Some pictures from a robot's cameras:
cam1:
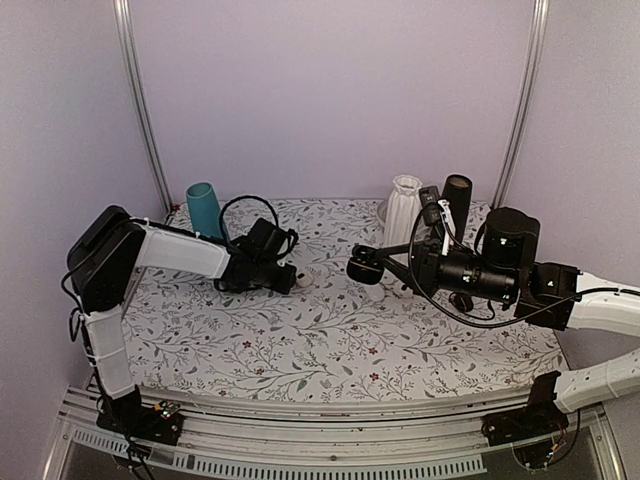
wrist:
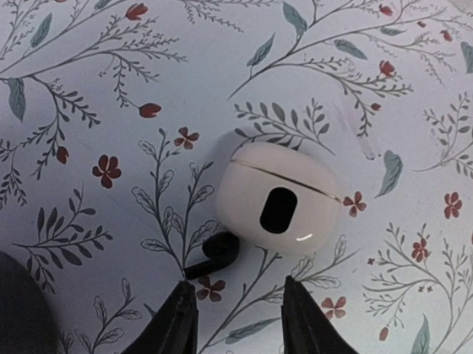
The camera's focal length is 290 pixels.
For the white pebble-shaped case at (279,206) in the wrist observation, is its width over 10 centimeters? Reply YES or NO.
NO.
